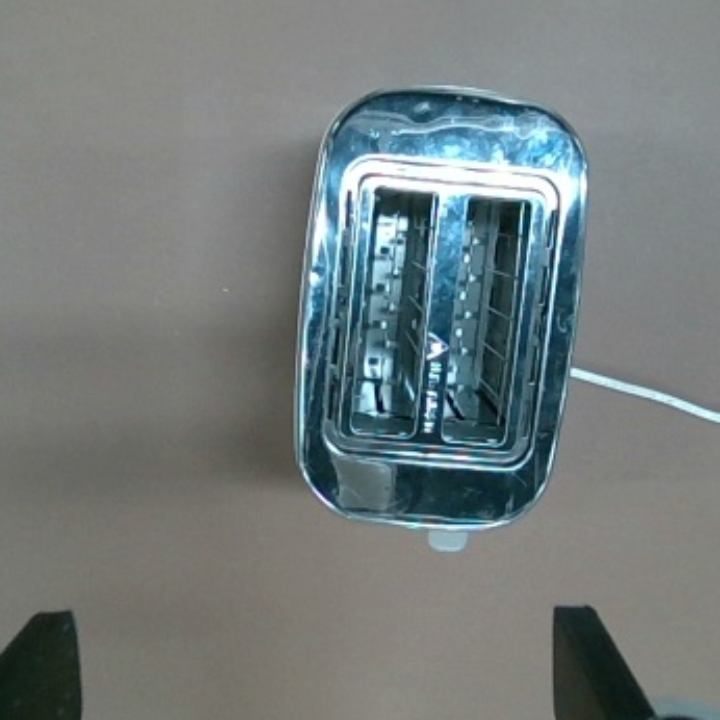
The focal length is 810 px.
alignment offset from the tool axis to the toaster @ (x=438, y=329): 5.2 centimetres right, 2.7 centimetres up.
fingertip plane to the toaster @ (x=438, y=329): 29.0 centimetres.
